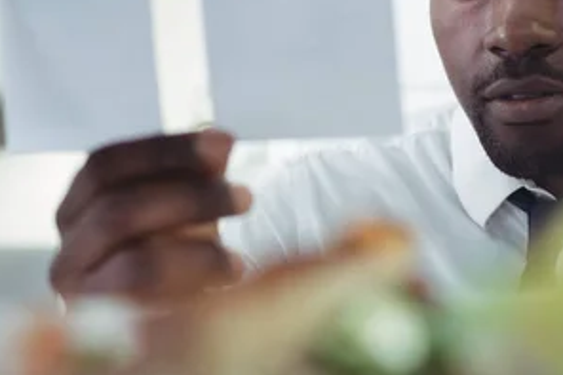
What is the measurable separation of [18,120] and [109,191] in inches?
4.0

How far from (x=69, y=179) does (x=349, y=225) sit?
22 centimetres

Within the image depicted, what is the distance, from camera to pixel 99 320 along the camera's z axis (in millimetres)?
745

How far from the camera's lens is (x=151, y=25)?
75 centimetres

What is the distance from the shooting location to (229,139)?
28.7 inches

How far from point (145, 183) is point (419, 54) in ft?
0.75

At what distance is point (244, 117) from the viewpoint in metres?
0.73

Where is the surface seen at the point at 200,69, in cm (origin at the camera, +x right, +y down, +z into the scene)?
(-6, -9, 73)

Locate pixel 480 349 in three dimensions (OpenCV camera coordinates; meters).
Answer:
(0.14, 0.11, 0.69)

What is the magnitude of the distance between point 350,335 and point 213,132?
179 mm

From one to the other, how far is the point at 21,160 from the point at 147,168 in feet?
0.36

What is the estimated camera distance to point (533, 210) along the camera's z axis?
74 centimetres

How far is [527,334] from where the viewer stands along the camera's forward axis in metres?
0.69

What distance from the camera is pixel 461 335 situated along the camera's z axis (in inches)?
27.3

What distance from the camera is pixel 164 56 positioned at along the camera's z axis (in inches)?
29.3

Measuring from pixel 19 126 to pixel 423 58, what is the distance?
0.32 m

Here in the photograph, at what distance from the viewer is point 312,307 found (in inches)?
28.1

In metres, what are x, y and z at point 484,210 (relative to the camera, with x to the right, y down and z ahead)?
(0.15, 0.02, 0.74)
